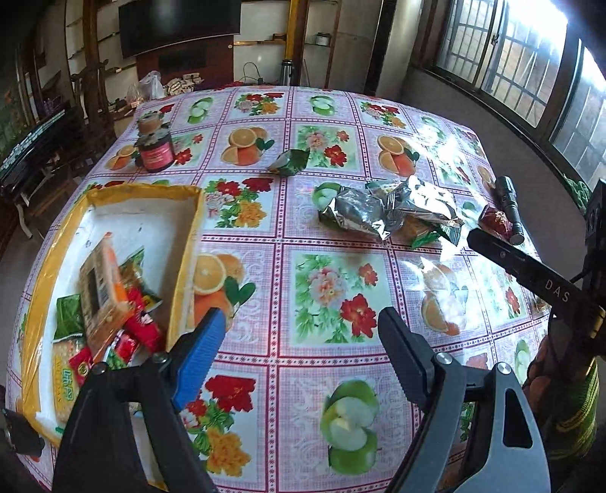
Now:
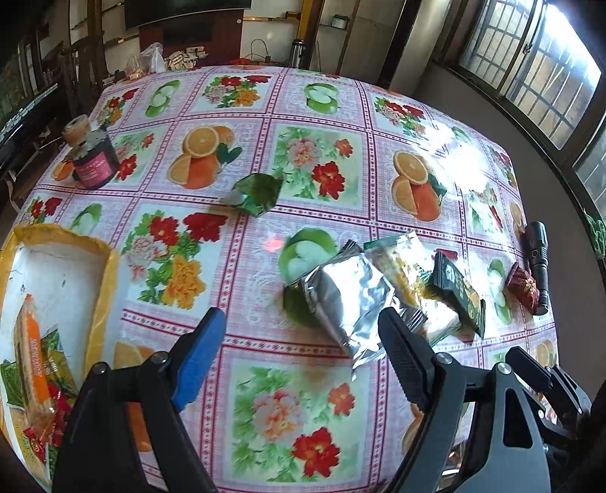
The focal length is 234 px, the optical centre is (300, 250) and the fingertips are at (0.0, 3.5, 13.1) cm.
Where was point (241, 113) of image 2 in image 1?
[269, 118]
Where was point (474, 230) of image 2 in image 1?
[445, 182]
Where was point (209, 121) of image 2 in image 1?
[246, 124]
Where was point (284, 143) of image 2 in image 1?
[303, 136]
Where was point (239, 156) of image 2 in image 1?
[273, 145]
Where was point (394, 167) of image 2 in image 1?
[378, 145]
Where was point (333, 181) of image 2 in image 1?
[338, 156]
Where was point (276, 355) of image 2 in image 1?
[320, 247]
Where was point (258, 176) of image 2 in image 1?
[293, 151]
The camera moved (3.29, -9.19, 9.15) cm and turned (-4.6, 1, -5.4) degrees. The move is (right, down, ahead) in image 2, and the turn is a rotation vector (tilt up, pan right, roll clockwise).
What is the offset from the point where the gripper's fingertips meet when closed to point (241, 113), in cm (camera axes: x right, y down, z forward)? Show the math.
In image 1: (269, 118)
Lens distortion: too large to triangulate
Depth ≈ 23.9 cm
Right of the camera ≈ -7.1 cm
Down from the camera ≈ -16.3 cm
Offset = (right, down, depth) - fingertips = (-7.1, -16.3, 23.9) - (0.0, 3.5, 13.1) = (-7.1, -19.8, 10.8) cm
Between the fingers? no
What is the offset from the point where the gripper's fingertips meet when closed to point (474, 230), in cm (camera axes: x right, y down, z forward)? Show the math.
In image 1: (445, 182)
Lens distortion: too large to triangulate
Depth ≈ 22.7 cm
Right of the camera ≈ 21.3 cm
Down from the camera ≈ -2.5 cm
Offset = (right, down, depth) - fingertips = (21.3, -2.5, 22.7) - (0.0, 3.5, 13.1) = (21.3, -6.0, 9.6) cm
Between the fingers? no
